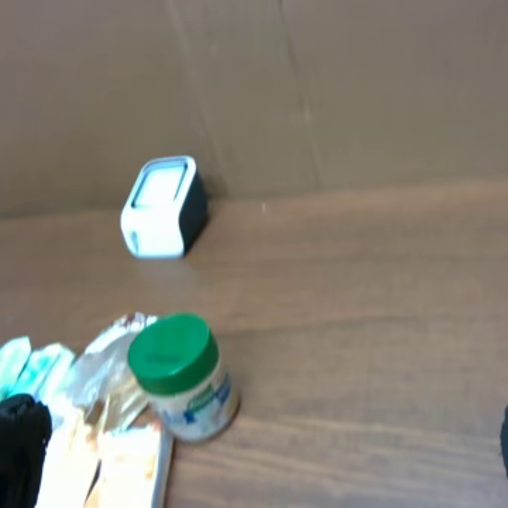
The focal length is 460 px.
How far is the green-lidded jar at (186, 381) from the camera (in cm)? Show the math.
Actual size ≈ 9.9 cm
Edges: (157, 322), (213, 435)
Size in the image = √((213 − 157)² + (435 − 322)²) = 126 px
Depth = focal length × actual size / size in the image = 460 × 9.9 / 126 = 36.1 cm
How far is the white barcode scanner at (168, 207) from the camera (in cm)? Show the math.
Actual size ≈ 11.2 cm
Edges: (123, 211), (206, 204)
Size in the image = √((206 − 123)² + (211 − 204)²) = 83 px
Depth = focal length × actual size / size in the image = 460 × 11.2 / 83 = 62.1 cm
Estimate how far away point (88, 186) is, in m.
0.788
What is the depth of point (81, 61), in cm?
64.2
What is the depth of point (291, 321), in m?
0.457
